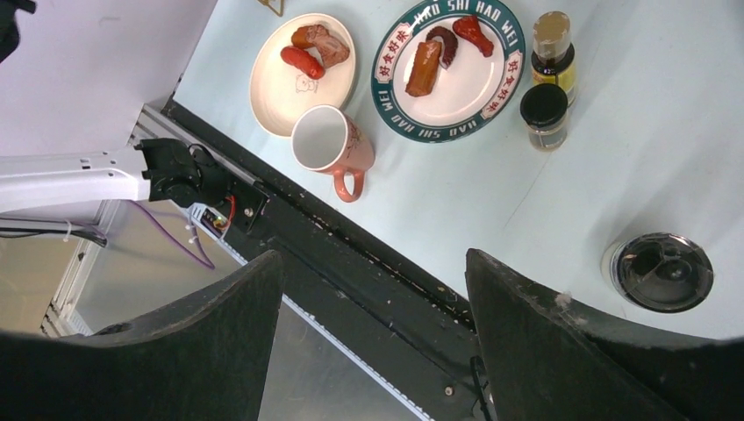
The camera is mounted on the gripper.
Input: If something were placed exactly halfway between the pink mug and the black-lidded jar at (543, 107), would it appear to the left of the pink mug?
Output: No
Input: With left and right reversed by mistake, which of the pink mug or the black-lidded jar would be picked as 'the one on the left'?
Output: The black-lidded jar
